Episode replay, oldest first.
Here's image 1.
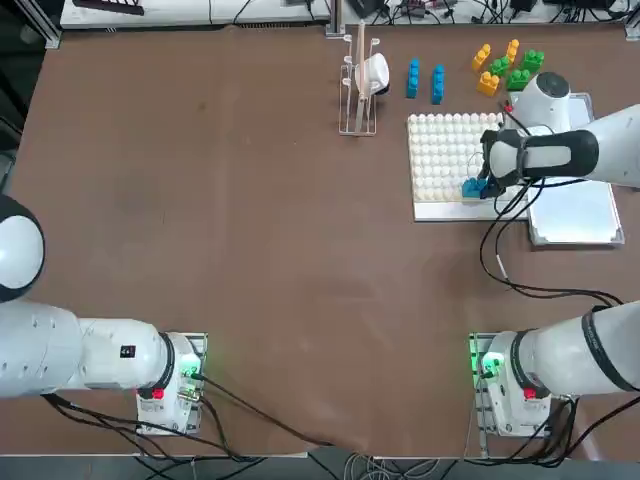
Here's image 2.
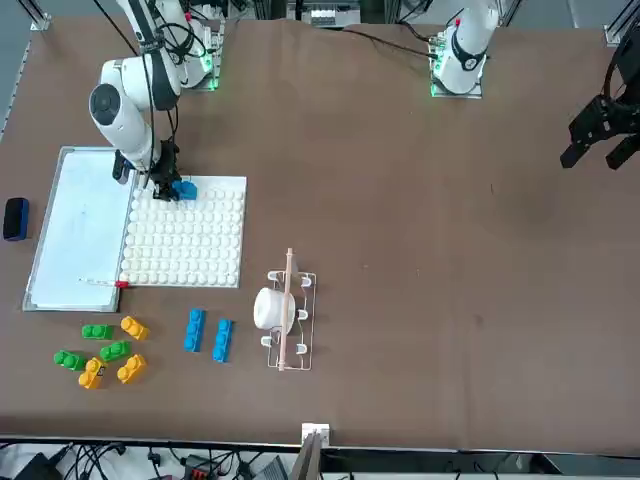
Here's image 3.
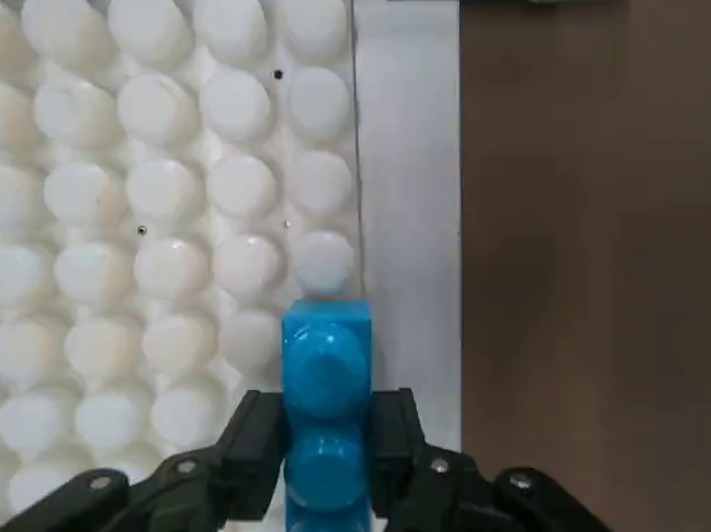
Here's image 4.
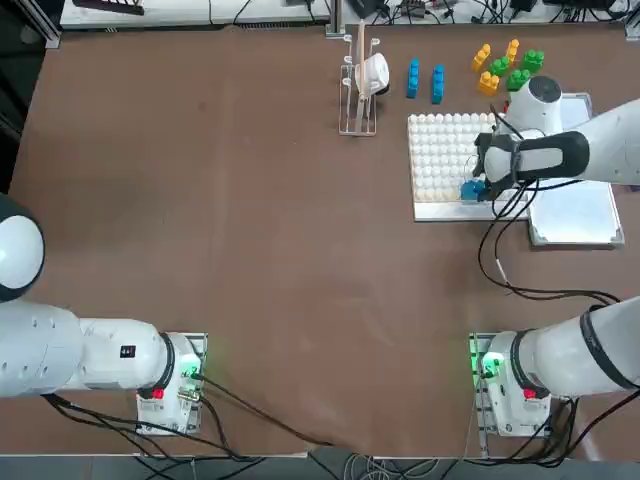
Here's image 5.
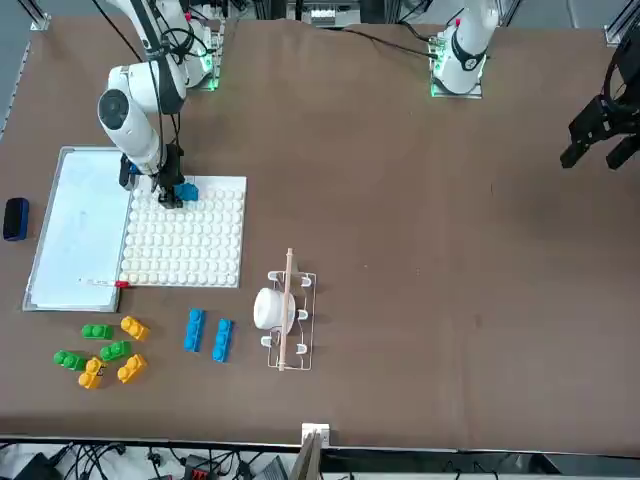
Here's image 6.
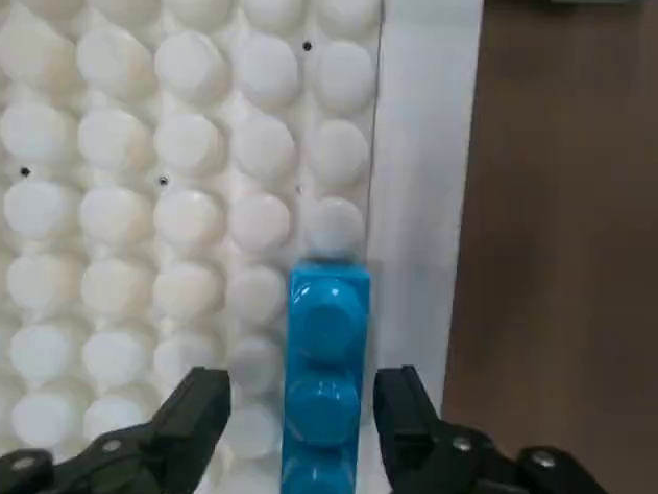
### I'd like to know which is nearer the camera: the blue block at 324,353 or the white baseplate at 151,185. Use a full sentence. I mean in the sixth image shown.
Out of the blue block at 324,353 and the white baseplate at 151,185, closest to the camera is the blue block.

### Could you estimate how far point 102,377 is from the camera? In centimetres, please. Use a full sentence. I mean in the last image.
Along the camera's viewing axis, point 102,377 is 17.9 centimeters out.

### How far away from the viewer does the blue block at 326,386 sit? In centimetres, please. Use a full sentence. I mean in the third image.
The blue block at 326,386 appears at a camera distance of 12.4 centimeters.

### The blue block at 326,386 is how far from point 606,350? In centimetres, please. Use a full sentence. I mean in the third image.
The estimated distance from the blue block at 326,386 to point 606,350 is 16.5 centimeters.

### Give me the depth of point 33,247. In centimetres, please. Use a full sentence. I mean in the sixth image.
The camera sees point 33,247 at a depth of 17.7 centimeters.

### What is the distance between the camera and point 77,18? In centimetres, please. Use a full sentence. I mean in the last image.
Point 77,18 has a depth from the camera of 16.9 centimeters.

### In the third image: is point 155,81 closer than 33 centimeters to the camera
Yes.

